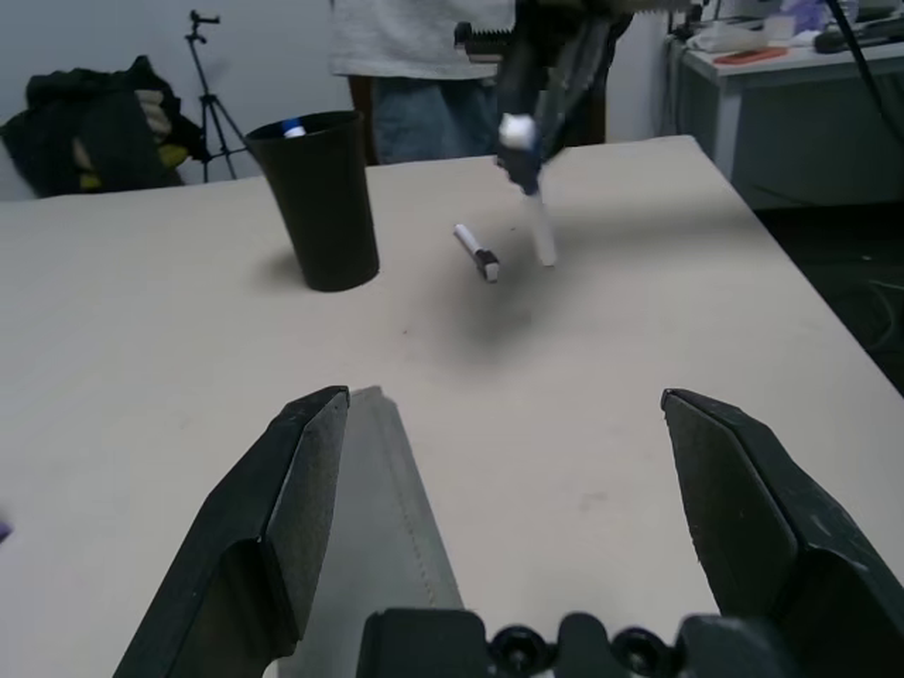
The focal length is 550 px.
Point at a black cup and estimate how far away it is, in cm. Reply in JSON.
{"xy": [315, 170], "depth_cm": 35.7}
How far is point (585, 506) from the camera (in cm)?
21.8
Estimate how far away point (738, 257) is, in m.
0.370
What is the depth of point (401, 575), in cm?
17.6
